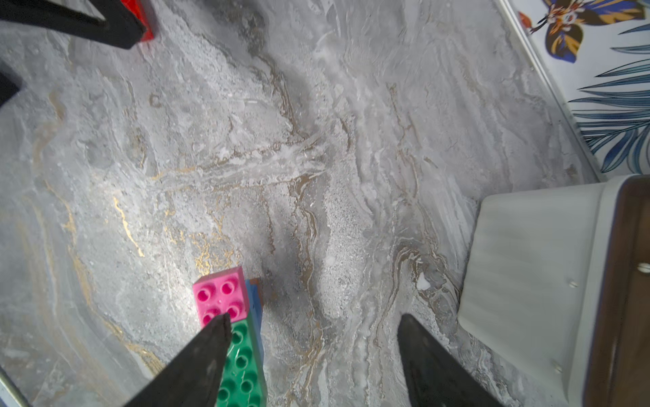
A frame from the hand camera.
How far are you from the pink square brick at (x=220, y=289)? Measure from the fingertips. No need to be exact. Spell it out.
Eighty-eight millimetres
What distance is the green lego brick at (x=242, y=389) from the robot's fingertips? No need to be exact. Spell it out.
Ninety-eight millimetres
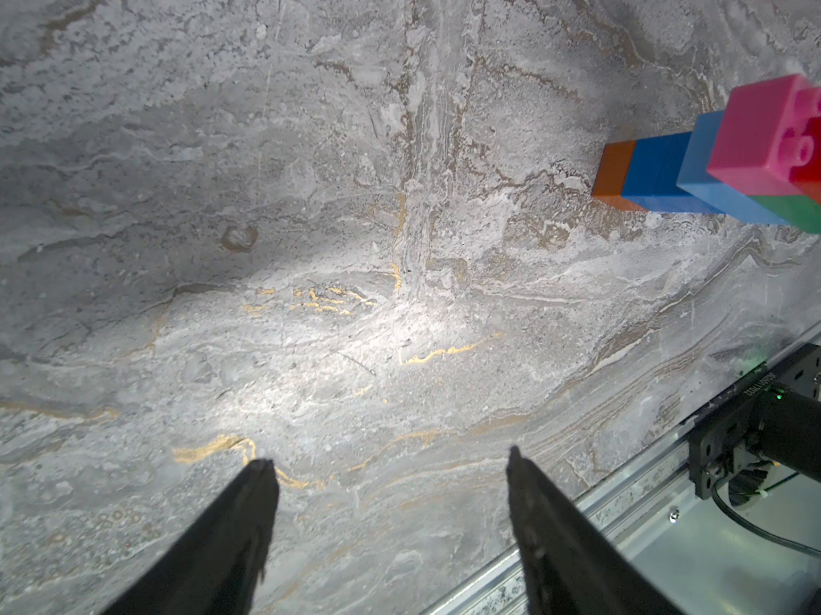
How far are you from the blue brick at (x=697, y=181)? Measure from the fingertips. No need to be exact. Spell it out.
One hundred seventy-two millimetres
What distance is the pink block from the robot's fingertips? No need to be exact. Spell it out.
One hundred sixty-seven millimetres
